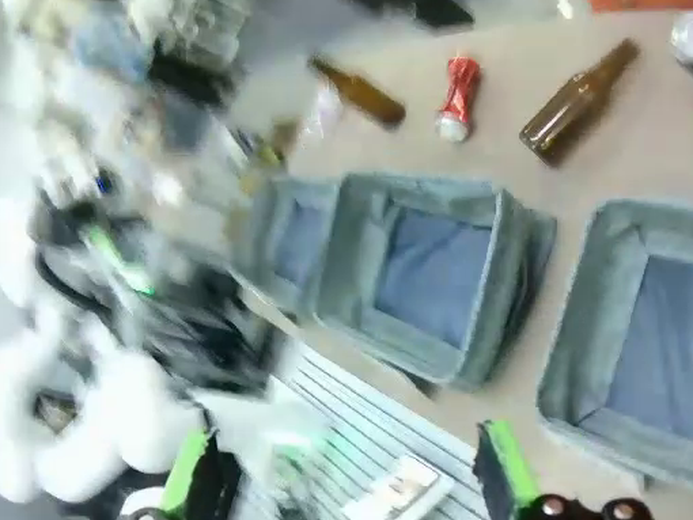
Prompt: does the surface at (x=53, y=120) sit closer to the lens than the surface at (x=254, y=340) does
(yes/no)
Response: No

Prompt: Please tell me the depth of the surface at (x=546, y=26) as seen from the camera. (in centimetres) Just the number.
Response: 62

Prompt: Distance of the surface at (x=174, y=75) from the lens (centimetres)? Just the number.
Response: 413

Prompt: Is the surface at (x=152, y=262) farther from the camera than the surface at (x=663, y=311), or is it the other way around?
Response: surface at (x=152, y=262)

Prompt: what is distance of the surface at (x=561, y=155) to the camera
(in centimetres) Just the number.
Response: 55

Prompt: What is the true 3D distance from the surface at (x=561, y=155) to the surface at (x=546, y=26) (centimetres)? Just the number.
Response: 23

